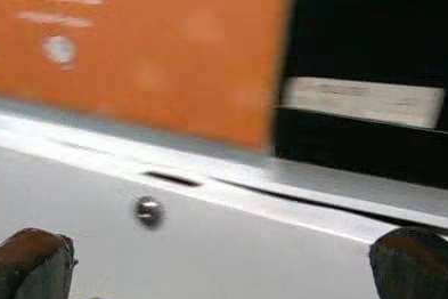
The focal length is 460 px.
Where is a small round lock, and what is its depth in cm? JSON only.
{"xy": [147, 211], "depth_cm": 31.2}
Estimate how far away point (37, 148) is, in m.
0.335
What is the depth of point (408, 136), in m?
0.229
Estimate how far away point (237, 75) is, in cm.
25.1
